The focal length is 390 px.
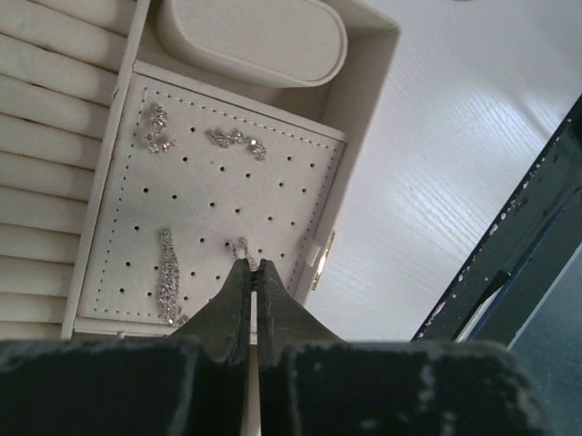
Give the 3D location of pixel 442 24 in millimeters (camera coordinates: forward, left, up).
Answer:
(280, -105, 135)

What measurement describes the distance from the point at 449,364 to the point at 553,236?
439mm

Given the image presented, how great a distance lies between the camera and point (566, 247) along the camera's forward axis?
415 mm

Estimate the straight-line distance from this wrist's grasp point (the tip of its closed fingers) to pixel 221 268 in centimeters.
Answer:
3.5

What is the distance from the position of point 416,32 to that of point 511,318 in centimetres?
29.9

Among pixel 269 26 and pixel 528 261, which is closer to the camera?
pixel 269 26

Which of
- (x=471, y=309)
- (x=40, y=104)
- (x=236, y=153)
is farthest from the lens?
(x=471, y=309)

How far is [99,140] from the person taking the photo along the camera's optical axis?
0.486ft

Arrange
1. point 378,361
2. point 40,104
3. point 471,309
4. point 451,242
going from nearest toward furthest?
point 378,361
point 40,104
point 451,242
point 471,309

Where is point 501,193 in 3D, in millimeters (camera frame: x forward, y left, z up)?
(358, -184, 22)

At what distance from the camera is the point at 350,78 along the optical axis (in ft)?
0.60

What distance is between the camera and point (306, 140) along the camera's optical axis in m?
0.18

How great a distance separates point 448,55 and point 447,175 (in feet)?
0.30

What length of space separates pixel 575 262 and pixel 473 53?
0.874 feet

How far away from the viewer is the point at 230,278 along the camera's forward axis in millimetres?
119

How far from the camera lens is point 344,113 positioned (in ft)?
0.61

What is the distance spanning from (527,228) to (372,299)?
17.4 cm

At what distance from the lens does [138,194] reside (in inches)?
6.04

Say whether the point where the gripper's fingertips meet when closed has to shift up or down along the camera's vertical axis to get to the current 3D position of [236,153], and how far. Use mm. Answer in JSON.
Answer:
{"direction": "up", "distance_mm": 46}

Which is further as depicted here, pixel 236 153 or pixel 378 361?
pixel 236 153

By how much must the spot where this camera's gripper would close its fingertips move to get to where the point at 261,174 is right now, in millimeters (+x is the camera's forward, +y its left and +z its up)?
(24, 0, 37)

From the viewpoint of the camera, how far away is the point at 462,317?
1.252 feet

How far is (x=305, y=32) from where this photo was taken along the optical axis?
0.15m

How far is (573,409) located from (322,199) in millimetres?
549

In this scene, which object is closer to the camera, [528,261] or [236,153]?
[236,153]

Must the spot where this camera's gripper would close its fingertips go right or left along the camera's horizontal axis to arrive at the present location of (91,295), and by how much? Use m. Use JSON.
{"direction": "left", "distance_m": 0.069}

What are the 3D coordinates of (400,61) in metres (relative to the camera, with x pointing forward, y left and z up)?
(0.274, -0.074, 0.107)
